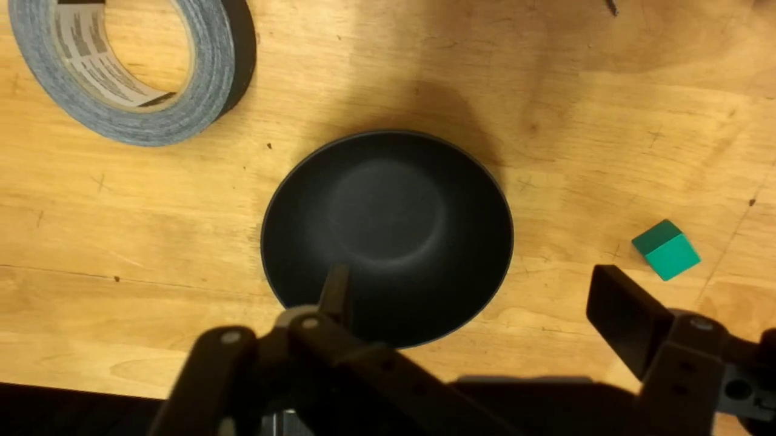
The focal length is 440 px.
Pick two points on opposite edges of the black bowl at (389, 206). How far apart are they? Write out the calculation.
Actual size ≈ 16.7 cm
Opposite edges: (278, 187), (501, 282)
Size in pixels = √((501 − 278)² + (282 − 187)²) = 242 px
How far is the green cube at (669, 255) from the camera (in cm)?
34.9
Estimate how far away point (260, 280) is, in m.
0.397
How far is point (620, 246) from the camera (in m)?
0.378
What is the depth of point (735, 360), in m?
0.112
